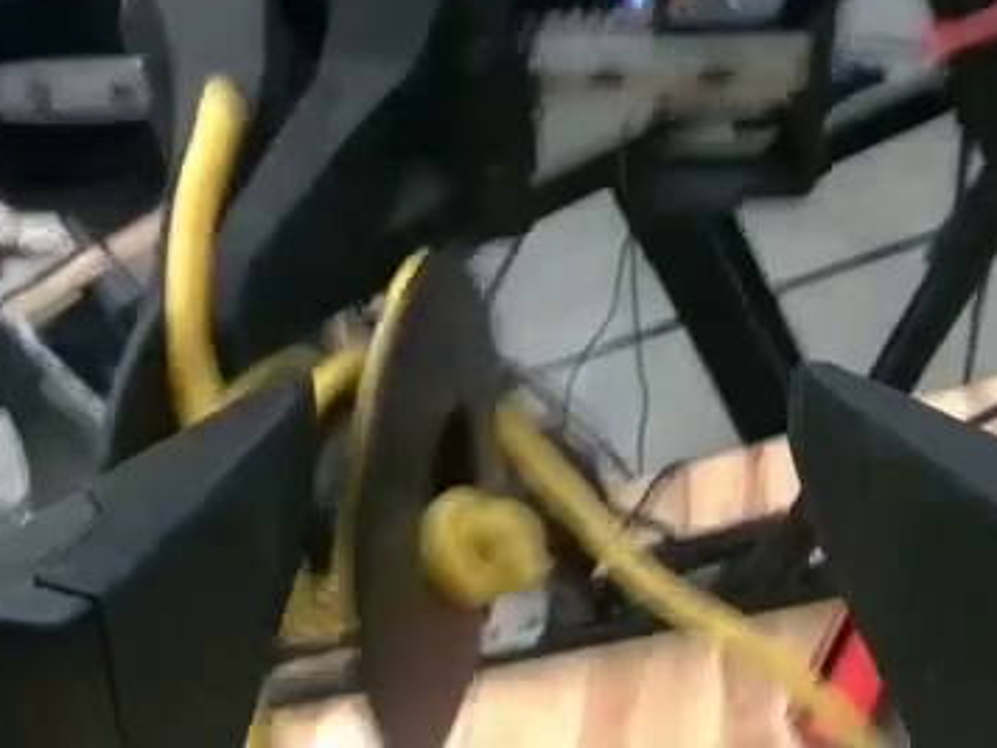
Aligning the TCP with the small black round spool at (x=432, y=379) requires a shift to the left.
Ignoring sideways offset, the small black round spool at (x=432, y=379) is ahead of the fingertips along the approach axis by 13 millimetres.
